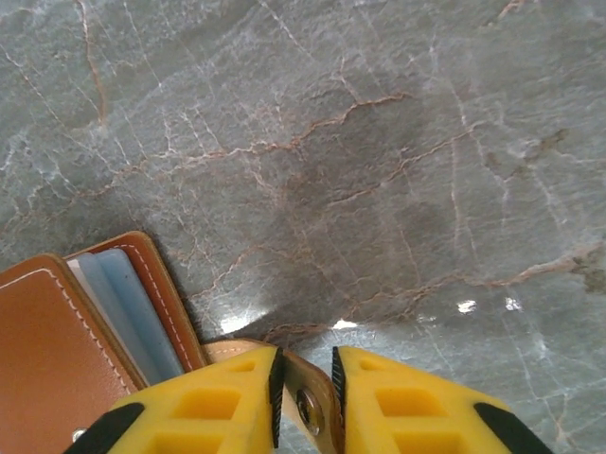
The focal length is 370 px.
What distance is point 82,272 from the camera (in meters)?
0.092

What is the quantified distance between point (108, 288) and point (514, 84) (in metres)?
0.112

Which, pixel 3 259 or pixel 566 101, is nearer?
pixel 566 101

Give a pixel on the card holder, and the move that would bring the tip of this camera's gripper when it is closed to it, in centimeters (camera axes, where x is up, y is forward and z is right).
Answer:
[47, 351], offset (0.3, 0.0, -6.6)

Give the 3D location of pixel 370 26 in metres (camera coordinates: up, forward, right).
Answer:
(0.047, 0.087, 0.015)

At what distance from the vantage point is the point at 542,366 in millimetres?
103

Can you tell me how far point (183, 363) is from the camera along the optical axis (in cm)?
10.6

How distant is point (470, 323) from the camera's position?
103 millimetres

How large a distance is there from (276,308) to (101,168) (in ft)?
0.213

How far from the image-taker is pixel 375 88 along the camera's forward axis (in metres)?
0.091

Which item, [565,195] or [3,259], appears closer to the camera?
[565,195]

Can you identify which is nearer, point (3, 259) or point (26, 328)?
point (26, 328)

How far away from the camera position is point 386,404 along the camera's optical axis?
0.228ft

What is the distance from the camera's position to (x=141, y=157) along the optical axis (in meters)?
0.104

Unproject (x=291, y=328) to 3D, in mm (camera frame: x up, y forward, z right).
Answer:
(-31, 111, -5)

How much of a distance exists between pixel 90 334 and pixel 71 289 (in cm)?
1.2

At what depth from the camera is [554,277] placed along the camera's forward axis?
0.315 ft

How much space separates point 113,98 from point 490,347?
0.126m
